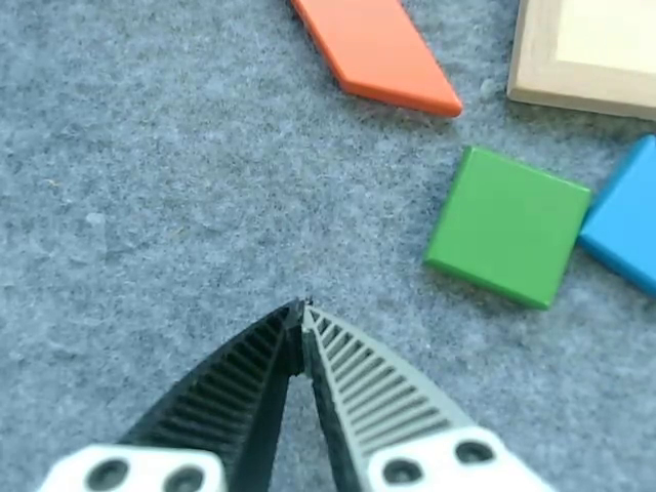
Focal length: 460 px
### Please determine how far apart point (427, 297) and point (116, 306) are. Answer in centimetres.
9.3 cm

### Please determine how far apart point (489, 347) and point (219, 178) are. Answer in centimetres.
9.3 cm

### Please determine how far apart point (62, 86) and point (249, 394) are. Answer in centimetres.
11.9 cm

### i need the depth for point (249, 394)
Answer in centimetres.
9.5 cm

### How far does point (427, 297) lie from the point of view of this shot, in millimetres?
133 mm

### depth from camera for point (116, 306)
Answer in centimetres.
14.0 cm

